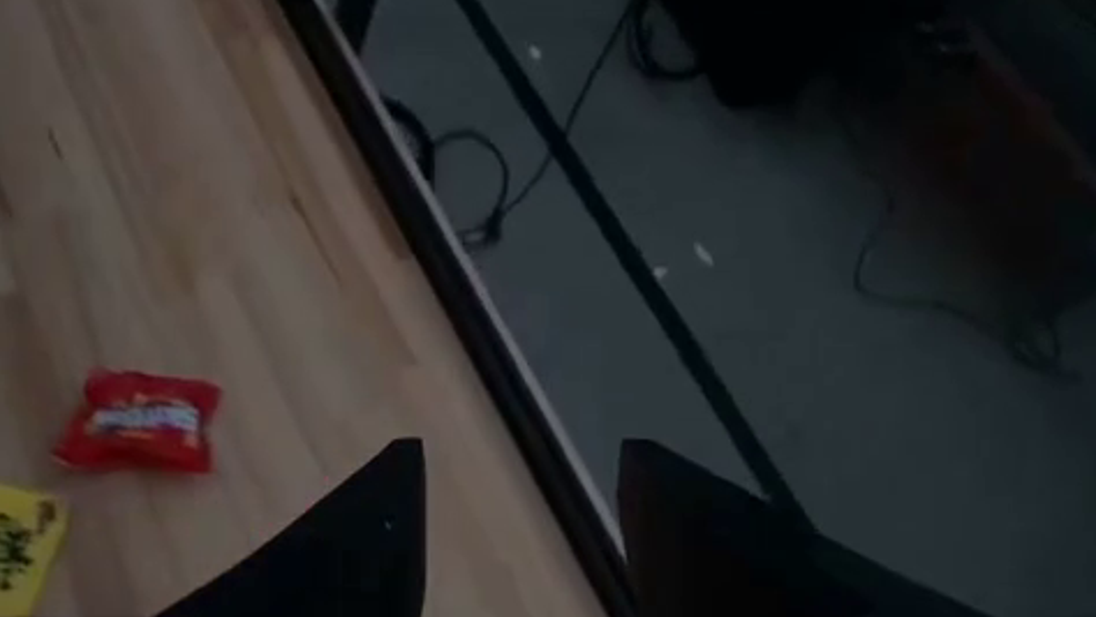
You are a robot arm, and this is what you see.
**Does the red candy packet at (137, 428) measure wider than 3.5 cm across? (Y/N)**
Y

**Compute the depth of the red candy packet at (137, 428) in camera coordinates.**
41.2 cm

